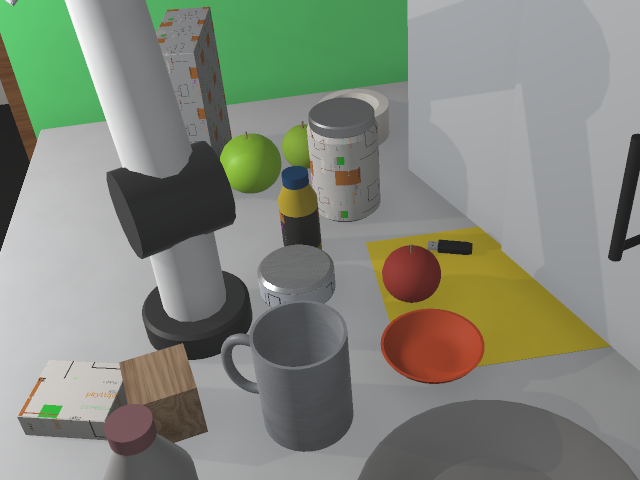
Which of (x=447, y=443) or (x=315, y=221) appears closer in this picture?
(x=447, y=443)

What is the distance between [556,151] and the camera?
725mm

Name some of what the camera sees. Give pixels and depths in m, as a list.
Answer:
- bowl (432, 345): 0.761 m
- jar (344, 158): 0.887 m

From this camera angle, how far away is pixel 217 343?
76.7 centimetres

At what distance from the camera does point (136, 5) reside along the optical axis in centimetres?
64.6

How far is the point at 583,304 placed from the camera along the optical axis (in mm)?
763

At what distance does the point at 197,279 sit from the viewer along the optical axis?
0.743 metres

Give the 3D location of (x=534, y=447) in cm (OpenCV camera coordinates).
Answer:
(18.4, 17.8, 64.8)

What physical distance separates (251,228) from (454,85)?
0.304 metres

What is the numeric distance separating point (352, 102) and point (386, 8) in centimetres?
33.4

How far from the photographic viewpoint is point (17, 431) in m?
0.719

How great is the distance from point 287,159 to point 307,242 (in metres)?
0.205

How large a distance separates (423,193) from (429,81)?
15.1 centimetres

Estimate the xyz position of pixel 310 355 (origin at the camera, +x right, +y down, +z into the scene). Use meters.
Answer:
(-0.009, 0.109, 0.715)

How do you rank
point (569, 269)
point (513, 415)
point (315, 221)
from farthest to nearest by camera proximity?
point (315, 221) > point (569, 269) > point (513, 415)

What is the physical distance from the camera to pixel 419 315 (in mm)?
775

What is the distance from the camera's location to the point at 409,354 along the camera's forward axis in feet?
2.472
